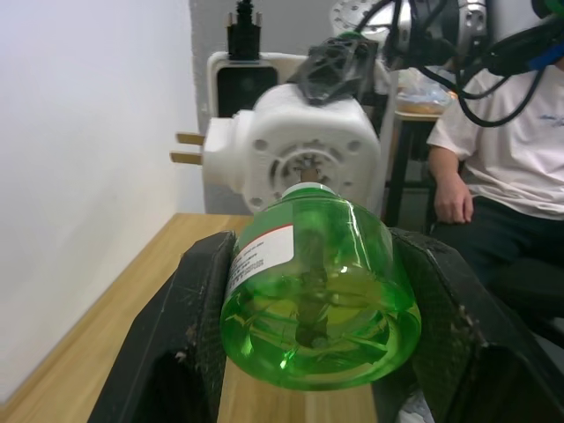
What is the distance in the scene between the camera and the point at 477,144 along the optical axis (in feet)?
3.011

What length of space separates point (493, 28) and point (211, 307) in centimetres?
28.2

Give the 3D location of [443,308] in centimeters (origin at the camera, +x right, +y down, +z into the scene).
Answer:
(3.1, 1.9, 6.5)

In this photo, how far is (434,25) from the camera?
253 mm

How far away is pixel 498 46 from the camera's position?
9.51 inches

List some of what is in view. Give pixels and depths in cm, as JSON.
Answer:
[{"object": "seated person", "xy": [497, 149], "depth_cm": 90.2}]

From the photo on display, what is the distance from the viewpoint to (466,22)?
25.0cm

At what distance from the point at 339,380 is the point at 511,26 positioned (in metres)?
0.268

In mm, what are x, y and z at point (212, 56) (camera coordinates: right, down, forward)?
(-38, -89, 199)

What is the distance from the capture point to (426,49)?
0.861ft

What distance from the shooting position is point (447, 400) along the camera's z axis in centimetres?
6.5

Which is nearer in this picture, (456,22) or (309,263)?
(309,263)

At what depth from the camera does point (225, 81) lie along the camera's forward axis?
0.196 m

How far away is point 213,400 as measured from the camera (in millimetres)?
66

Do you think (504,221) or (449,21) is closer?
(449,21)

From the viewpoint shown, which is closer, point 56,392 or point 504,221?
point 56,392

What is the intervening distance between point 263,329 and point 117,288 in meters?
0.466

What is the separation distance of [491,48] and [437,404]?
0.855 ft
